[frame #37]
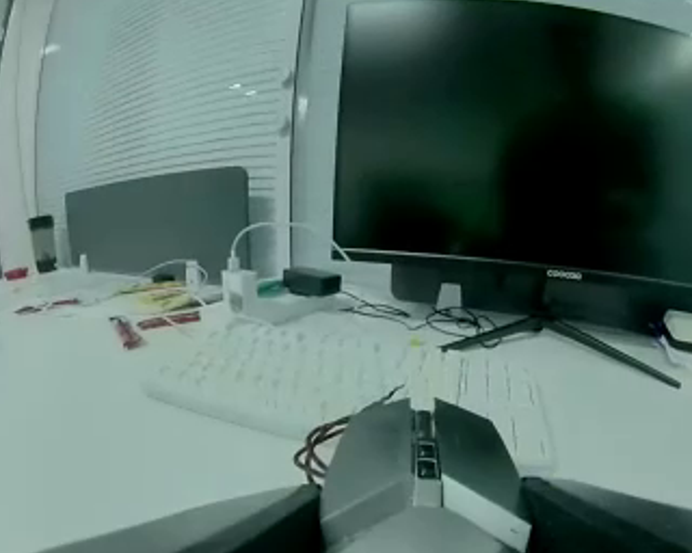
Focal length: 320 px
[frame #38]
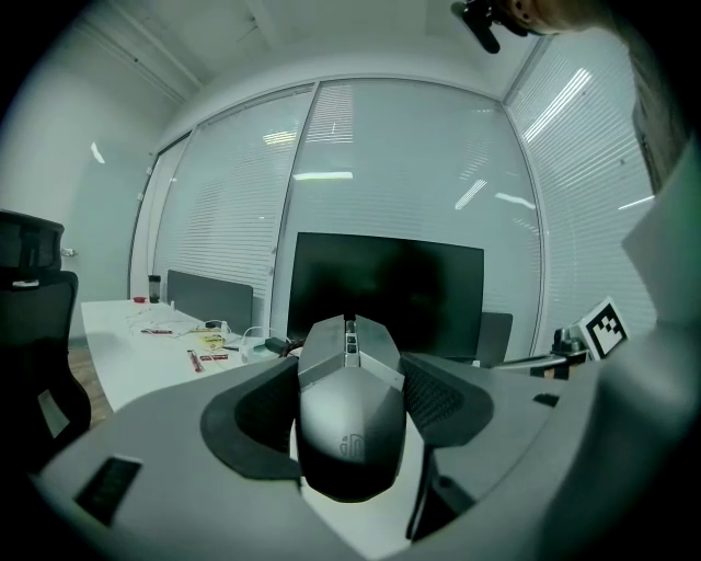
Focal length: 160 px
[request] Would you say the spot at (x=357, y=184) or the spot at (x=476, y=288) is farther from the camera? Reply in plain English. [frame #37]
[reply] The spot at (x=476, y=288) is the farther one.
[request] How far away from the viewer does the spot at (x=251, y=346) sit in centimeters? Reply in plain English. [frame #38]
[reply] Roughly 45.4 cm from the viewpoint.
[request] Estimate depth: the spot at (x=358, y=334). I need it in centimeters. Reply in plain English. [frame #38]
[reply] It's roughly 9.9 cm from the lens.
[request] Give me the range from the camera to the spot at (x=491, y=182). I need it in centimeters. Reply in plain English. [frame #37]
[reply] I'd say 36.8 cm.
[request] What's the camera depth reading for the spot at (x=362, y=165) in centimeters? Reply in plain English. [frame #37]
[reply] It's about 42.5 cm away.
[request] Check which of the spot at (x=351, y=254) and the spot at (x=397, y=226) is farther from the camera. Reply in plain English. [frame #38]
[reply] It's the spot at (x=397, y=226).
